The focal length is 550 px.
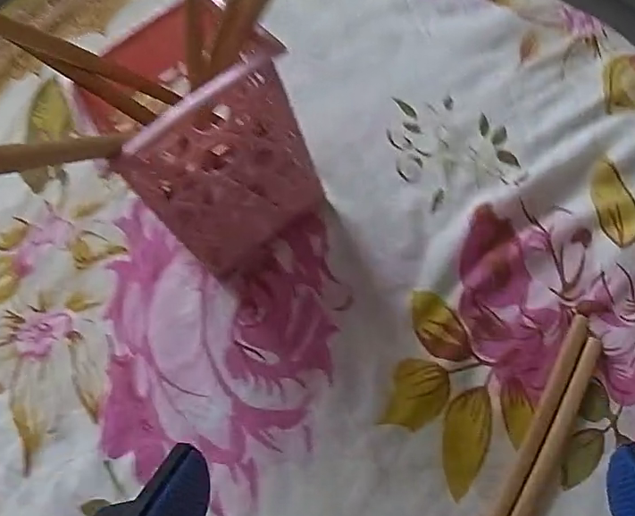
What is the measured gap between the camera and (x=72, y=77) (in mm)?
208

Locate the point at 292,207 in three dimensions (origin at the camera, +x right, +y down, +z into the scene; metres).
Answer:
(-0.012, -0.024, 0.260)

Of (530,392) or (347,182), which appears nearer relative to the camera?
(530,392)

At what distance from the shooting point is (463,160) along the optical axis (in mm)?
263

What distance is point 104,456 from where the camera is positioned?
0.785 feet

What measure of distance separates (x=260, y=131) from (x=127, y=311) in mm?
121

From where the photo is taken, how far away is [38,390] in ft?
0.87

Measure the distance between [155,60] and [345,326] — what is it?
0.484ft

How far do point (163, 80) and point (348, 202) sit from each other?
10.7 cm

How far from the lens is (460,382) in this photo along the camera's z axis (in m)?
0.21

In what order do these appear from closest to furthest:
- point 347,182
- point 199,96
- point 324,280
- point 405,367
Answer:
point 199,96 < point 405,367 < point 324,280 < point 347,182

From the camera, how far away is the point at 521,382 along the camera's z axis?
20.8 centimetres

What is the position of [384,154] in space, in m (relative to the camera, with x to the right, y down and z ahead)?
(0.033, -0.053, 0.276)

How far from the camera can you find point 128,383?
25.3cm

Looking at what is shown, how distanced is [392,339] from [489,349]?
0.04 metres

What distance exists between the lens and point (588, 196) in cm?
23.7

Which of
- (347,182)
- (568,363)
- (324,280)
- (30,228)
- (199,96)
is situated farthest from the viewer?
(30,228)

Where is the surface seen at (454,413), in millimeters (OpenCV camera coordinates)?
(54, 63, 210)

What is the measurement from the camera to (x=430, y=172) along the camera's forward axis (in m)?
0.26

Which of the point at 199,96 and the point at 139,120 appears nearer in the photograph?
the point at 199,96

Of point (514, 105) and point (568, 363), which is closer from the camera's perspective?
point (568, 363)

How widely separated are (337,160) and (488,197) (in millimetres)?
80
